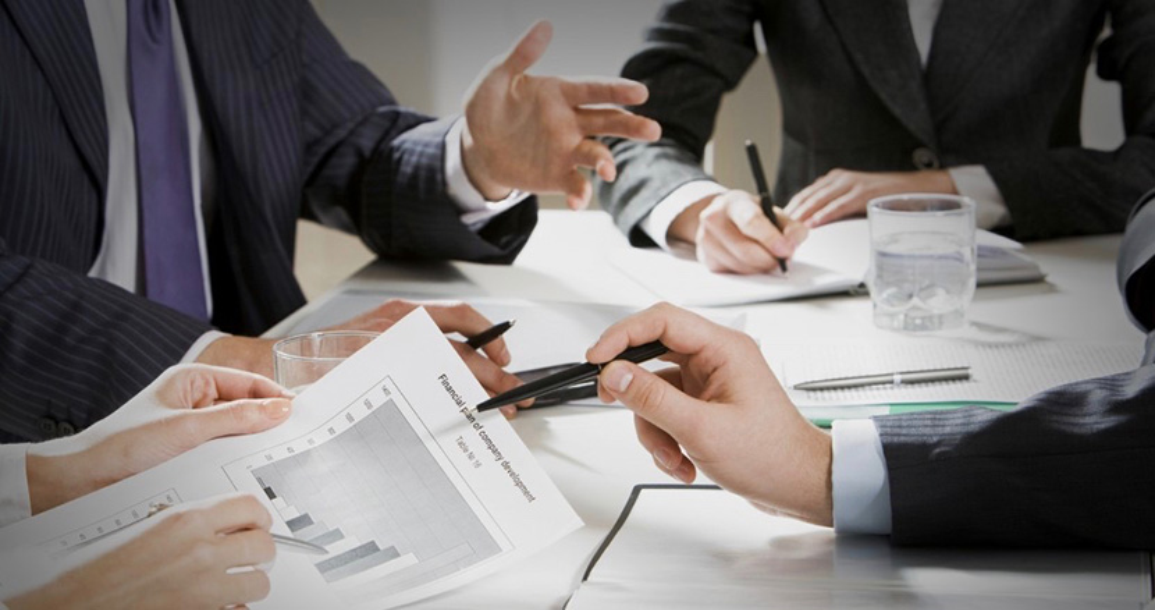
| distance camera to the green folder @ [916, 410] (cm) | 141.7 |
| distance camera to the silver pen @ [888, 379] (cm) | 147.7 |
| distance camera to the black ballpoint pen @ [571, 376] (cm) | 125.0 |
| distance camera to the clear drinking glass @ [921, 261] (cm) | 168.6 |
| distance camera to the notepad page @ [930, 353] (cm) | 156.6 |
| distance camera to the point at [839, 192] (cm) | 203.2 |
